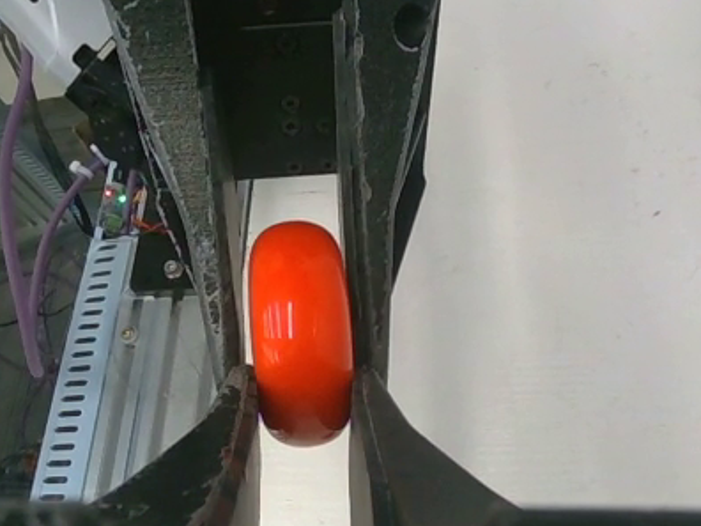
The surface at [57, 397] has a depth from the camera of 463 millimeters.
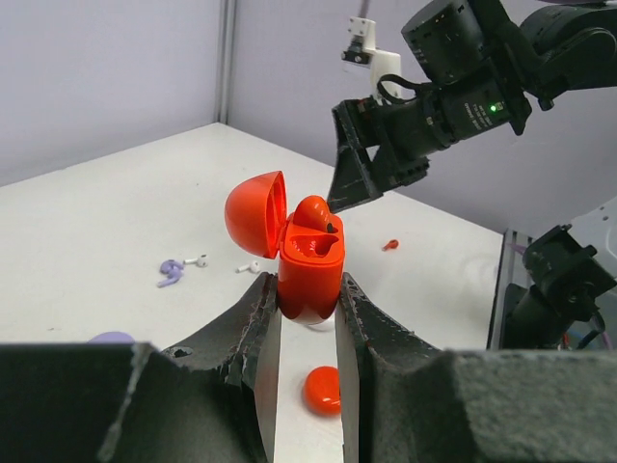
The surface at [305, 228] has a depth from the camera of 130 millimeters.
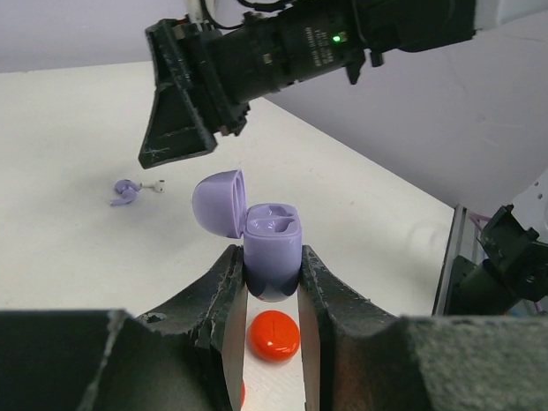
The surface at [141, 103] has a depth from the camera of 596 millimeters.
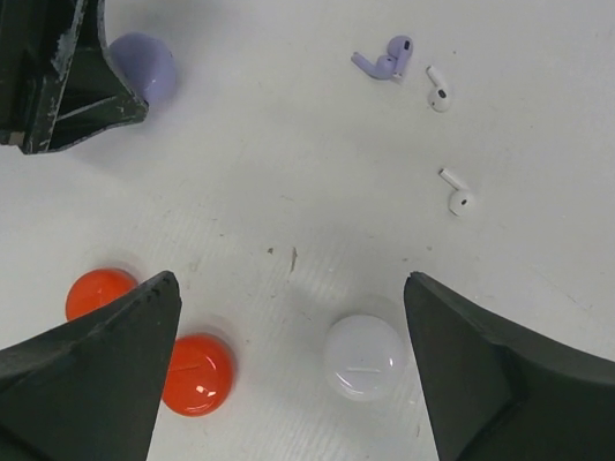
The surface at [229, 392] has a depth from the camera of 272 millimeters.
